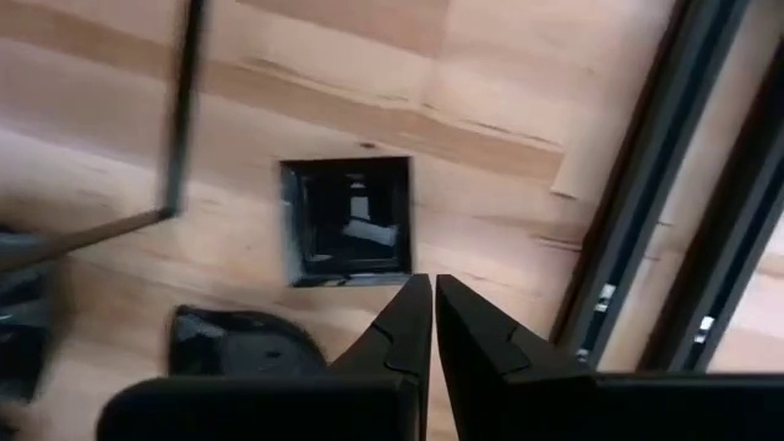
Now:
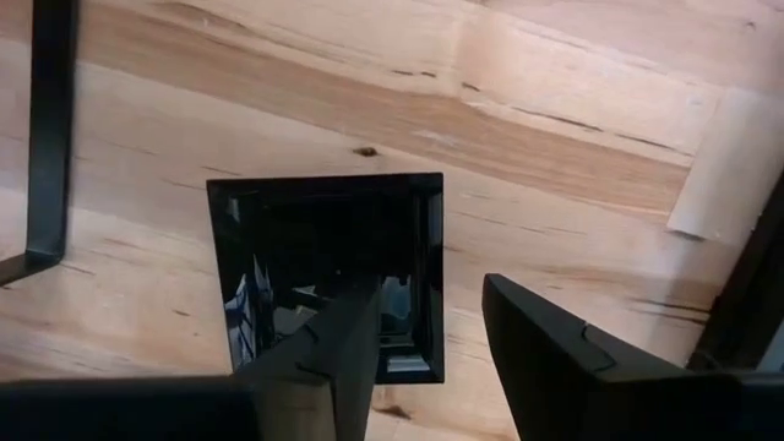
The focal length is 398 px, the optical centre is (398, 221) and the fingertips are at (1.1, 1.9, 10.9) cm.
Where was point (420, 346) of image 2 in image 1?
[403, 266]
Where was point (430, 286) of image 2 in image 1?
[407, 226]
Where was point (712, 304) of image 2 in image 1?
[583, 239]
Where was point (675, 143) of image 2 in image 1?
[554, 140]
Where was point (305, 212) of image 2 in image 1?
[332, 180]
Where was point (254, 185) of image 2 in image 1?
[303, 165]
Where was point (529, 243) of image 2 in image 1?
[467, 200]
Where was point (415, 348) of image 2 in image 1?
[400, 267]
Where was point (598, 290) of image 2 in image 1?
[511, 231]
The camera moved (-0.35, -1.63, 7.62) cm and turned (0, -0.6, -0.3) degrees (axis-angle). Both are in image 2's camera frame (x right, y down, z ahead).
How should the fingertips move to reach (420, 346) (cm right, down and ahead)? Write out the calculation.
Same point in image 1: (403, 266)
Lens distortion: small
Corrected for the turn = (403, 266) rotated by (0, 0.6, 0.3) degrees = (407, 266)
Disparity in y = 266 - 346 = -80 px
Pixels from centre = 266 - 221 = 45 px
Depth = (focal length * move down - pixels from centre * move ahead) / disparity = (398 * (-1.63) - 45 * 7.62) / (-80) = (-648.74 - 342.9) / (-80) = -991.64 / (-80) = 12.4 cm
Right of the camera = (x - centre x) * depth / focal length = (420 - 398) * 12.4 / 398 = 0.7 cm
Down from the camera = (y - centre y) * depth / focal length = (346 - 221) * 12.4 / 398 = 3.9 cm
Offset = (right, down, depth) - fingertips = (0.7, 3.9, 12.4) - (1.1, 1.9, 10.9) = (-0.4, 2.0, 1.5) cm
Would the fingertips close on that exact spot? no
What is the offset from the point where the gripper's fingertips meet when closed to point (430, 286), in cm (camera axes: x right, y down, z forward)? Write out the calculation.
Same point in image 1: (407, 226)
Lens distortion: small
Corrected for the turn = (407, 226) rotated by (0, 0.6, 0.3) degrees = (411, 226)
Disparity in y = 226 - 286 = -60 px
Pixels from centre = 226 - 221 = 5 px
Depth = (focal length * move down - pixels from centre * move ahead) / disparity = (398 * (-1.63) - 5 * 7.62) / (-60) = (-648.74 - 38.1) / (-60) = -686.84 / (-60) = 11.4 cm
Right of the camera = (x - centre x) * depth / focal length = (430 - 398) * 11.4 / 398 = 0.9 cm
Down from the camera = (y - centre y) * depth / focal length = (286 - 221) * 11.4 / 398 = 1.9 cm
Offset = (right, down, depth) - fingertips = (0.9, 1.9, 11.4) - (1.1, 1.9, 10.9) = (-0.2, 0.0, 0.5) cm
Would the fingertips close on that exact spot? yes
